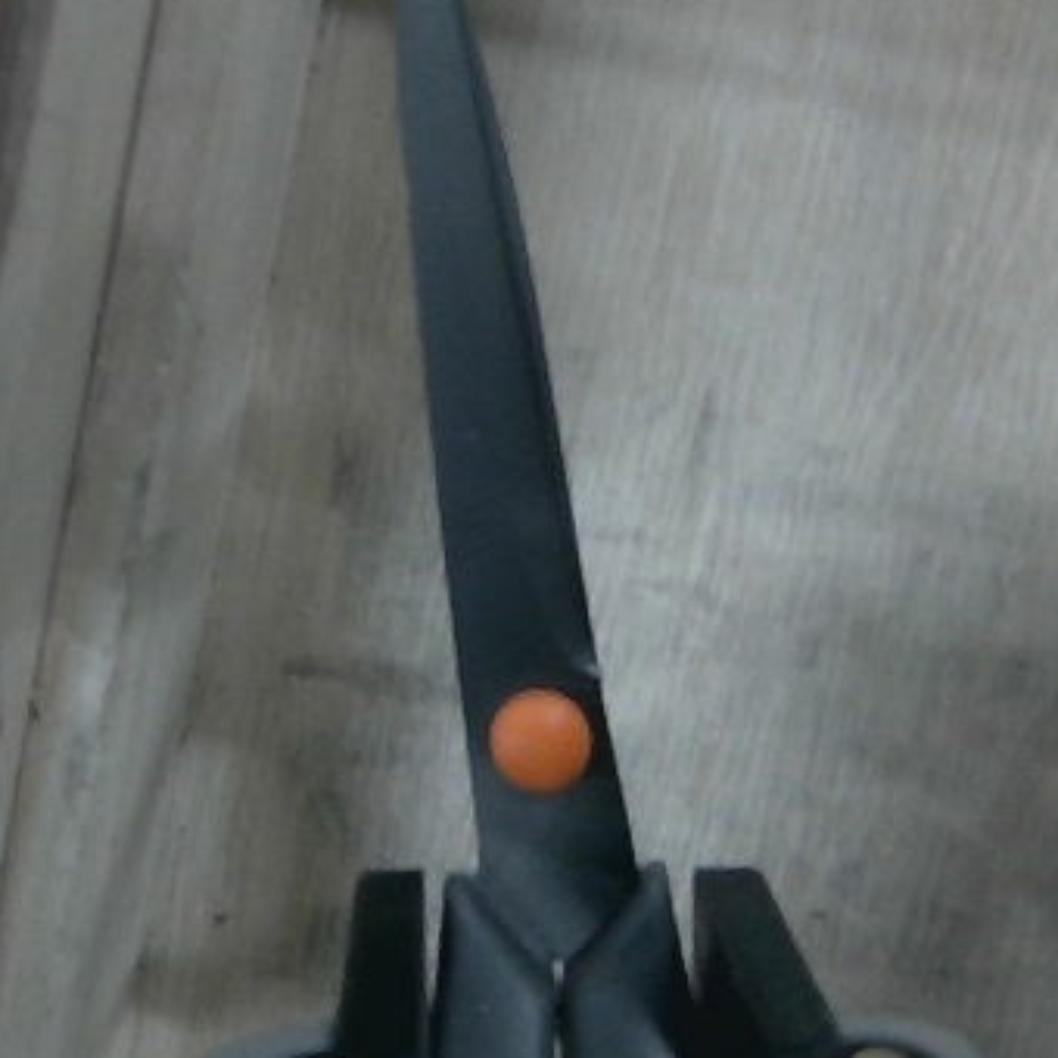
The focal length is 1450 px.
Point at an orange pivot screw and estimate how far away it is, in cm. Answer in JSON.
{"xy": [543, 742], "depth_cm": 14.3}
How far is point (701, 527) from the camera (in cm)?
20.1
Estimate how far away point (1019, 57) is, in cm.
18.9
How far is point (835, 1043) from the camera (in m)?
0.118
